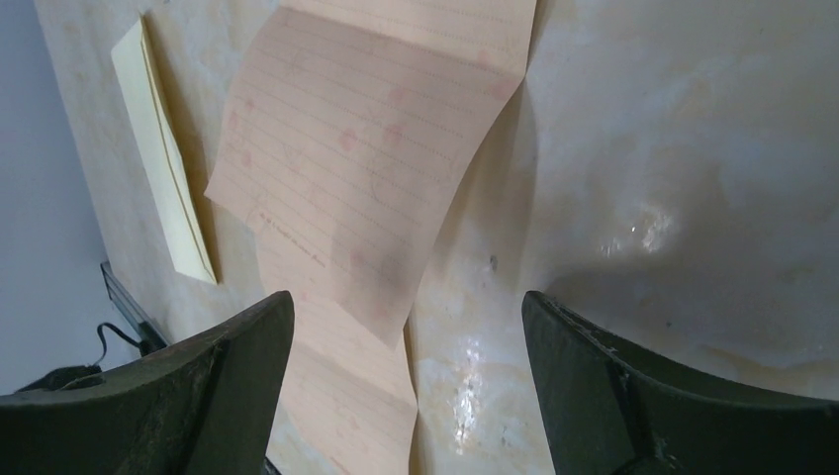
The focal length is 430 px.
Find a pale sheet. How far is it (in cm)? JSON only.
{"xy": [132, 58], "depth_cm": 36.5}
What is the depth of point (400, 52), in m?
0.16
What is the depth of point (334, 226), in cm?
16.9
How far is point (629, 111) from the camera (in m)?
0.12
